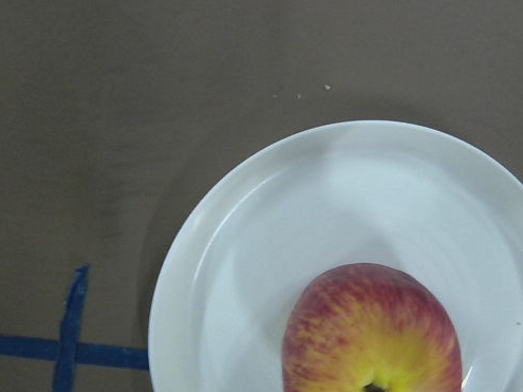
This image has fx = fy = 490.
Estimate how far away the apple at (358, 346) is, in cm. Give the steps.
True size ≈ 6.5 cm
Edges: (282, 346), (459, 346)
Size in the image = 459 − 282 = 177 px
Depth = focal length × true size ÷ size in the image = 490 × 6.5 ÷ 177 = 18.0 cm
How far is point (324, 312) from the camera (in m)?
0.177
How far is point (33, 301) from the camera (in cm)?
22.2
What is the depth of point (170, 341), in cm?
21.1
